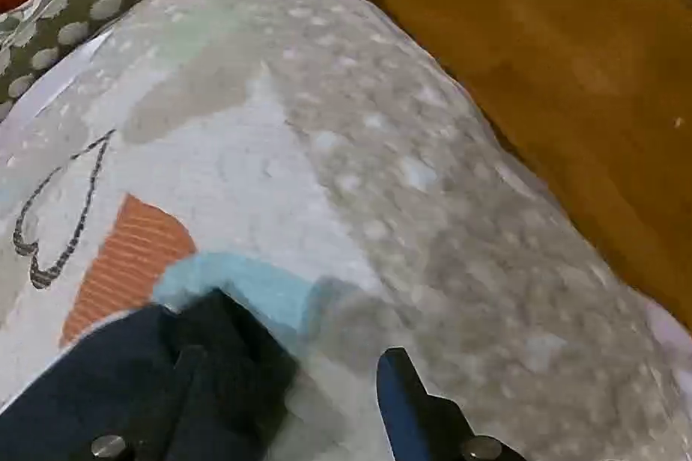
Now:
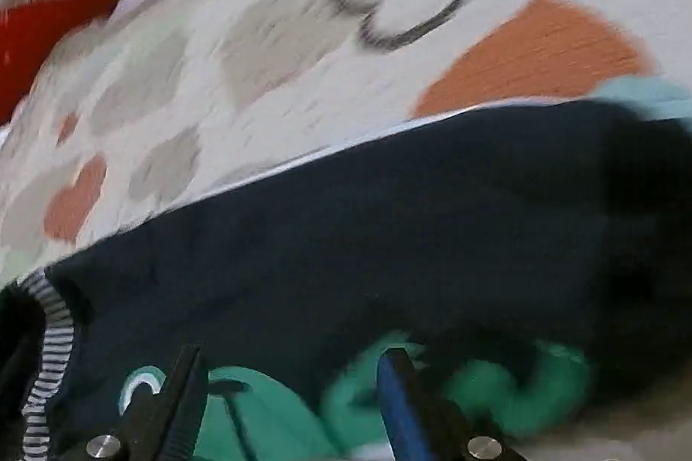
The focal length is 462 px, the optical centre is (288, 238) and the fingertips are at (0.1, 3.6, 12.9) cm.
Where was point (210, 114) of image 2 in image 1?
out of view
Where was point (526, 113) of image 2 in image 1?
[113, 327]
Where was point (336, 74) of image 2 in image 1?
[24, 313]
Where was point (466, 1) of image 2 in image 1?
[85, 222]
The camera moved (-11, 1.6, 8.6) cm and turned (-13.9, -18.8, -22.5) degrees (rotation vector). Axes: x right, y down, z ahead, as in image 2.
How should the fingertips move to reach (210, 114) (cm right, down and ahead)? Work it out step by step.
In image 1: out of view, so can't triangulate
Depth ~ 30.5 cm
Right of the camera ~ -5.3 cm
Down from the camera ~ -8.5 cm
From the fingertips = (right, down, depth) - fingertips = (-5.3, -8.5, 30.5) - (0.1, 3.6, 12.9) = (-5.4, -12.1, 17.6) cm
If I closed now, would that point be between the fingertips? no
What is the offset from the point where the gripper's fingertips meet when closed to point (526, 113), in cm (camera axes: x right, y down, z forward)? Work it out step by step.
In image 1: (113, 327)
Lens distortion: too large to triangulate
Depth ~ 15.3 cm
Right of the camera ~ 9.0 cm
Down from the camera ~ -4.7 cm
From the fingertips = (right, down, depth) - fingertips = (9.0, -4.7, 15.3) - (0.1, 3.6, 12.9) = (8.9, -8.3, 2.4) cm
If I closed now, would that point be between the fingertips? no
